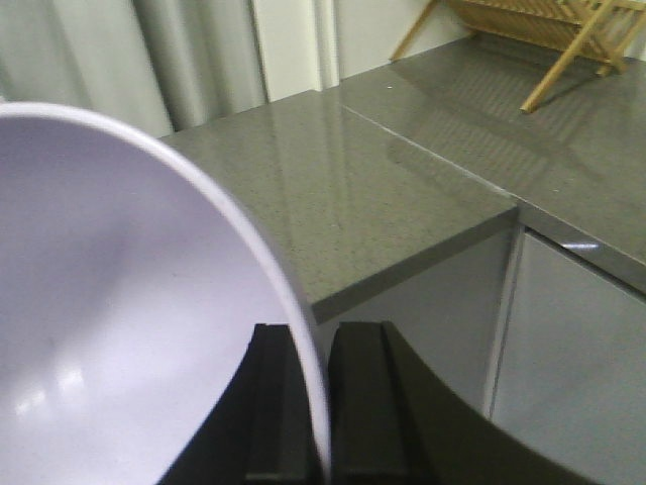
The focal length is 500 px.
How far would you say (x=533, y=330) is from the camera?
0.843 meters

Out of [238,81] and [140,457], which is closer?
[140,457]

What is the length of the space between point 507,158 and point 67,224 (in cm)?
79.3

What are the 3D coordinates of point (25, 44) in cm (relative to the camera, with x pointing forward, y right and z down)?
(89.0, -52.5, -32.0)

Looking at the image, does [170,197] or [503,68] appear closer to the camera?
[170,197]

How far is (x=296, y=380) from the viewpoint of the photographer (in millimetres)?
91

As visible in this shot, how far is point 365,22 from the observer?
1198 mm

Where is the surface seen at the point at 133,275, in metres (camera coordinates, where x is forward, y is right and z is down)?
(0.162, -0.061, 0.016)

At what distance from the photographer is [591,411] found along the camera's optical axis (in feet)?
2.626

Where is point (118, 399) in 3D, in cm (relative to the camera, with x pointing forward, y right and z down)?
(16.3, -6.6, 5.6)

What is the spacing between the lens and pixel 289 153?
3.154 feet

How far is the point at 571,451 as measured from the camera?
0.883 metres

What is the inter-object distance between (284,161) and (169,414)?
798mm

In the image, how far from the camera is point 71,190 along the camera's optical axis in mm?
143

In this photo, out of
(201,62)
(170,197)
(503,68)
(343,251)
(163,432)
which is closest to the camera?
(170,197)

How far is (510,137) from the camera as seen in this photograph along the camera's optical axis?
2.922 feet

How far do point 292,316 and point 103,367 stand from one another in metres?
0.101

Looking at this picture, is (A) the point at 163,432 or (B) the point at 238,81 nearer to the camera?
(A) the point at 163,432

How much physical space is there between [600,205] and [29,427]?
2.420ft

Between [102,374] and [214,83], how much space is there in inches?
40.74

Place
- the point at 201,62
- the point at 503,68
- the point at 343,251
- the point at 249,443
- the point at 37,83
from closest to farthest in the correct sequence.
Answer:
the point at 249,443 < the point at 343,251 < the point at 37,83 < the point at 201,62 < the point at 503,68

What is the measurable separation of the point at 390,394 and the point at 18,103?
3.98 inches

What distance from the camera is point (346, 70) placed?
1232 mm
